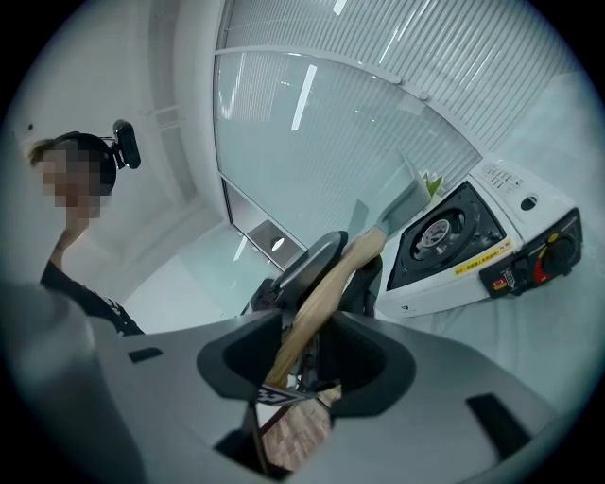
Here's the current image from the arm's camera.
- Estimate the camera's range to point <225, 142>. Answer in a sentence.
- Along the camera's viewing axis, point <225, 142> is 989 mm out.
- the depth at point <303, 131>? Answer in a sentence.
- The distance from the camera to point <303, 131> comes out to 594 mm.
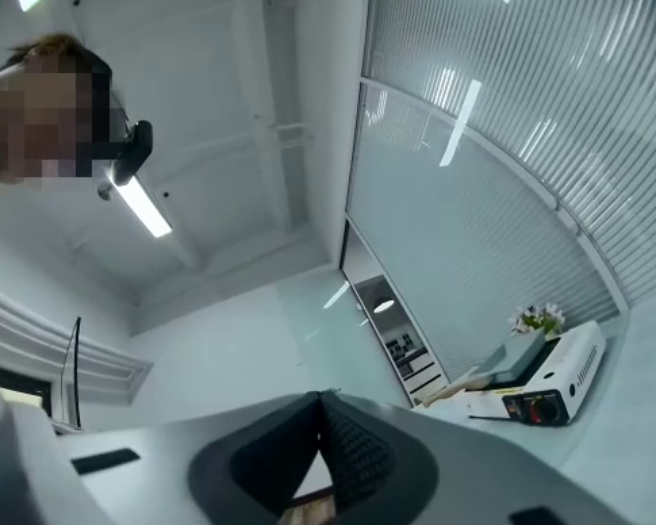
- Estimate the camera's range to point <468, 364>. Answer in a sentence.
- Along the camera's viewing axis, point <468, 364> is 960 mm out.
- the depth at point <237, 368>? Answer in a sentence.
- The distance from the camera to point <237, 368> comes out to 2043 mm.
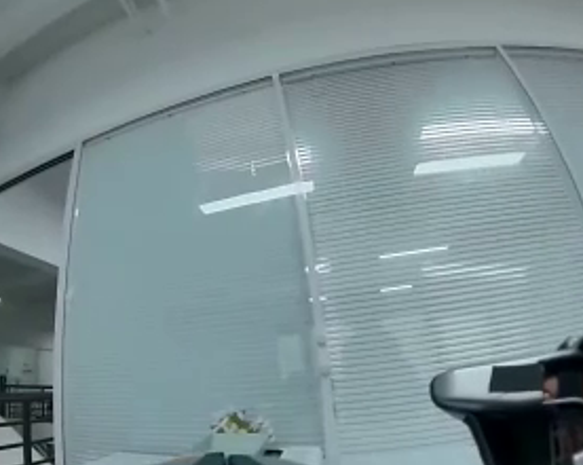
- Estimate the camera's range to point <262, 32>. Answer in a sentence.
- Along the camera's viewing axis, point <262, 32> is 1664 mm out.
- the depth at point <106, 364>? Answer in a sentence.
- The distance from the camera to point <106, 364> comes out to 1075 mm.
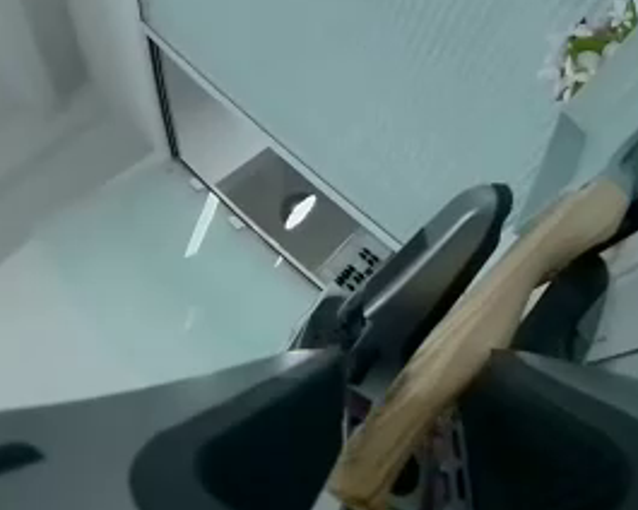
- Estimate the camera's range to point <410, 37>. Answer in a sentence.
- Along the camera's viewing axis, point <410, 37> is 614 mm out.
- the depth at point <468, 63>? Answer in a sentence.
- The distance from the camera to point <468, 63> comes out to 570 mm.
